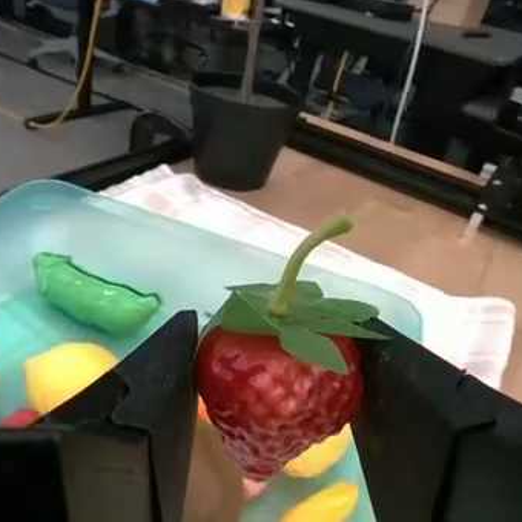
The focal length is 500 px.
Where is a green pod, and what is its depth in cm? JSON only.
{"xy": [92, 289], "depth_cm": 30.2}
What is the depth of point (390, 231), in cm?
51.6
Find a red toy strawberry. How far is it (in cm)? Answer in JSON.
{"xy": [267, 396], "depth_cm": 8.3}
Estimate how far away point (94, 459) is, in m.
0.046
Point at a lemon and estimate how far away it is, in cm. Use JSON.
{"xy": [65, 376], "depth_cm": 23.1}
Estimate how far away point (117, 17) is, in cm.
378.4
